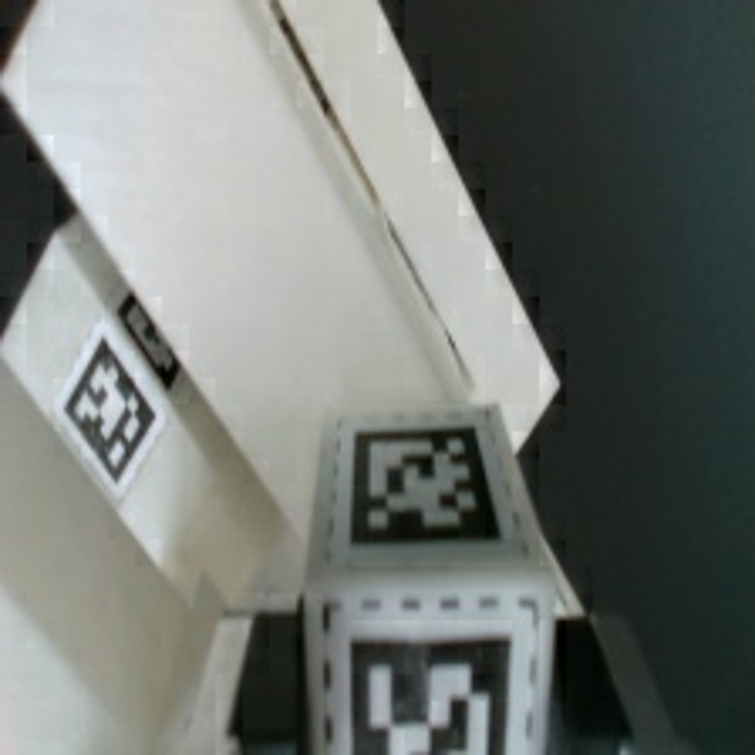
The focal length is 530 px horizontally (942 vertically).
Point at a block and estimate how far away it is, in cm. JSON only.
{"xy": [429, 591], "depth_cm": 6.4}
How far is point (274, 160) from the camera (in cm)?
8.8
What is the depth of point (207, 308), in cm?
9.1
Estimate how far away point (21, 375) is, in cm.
16.1
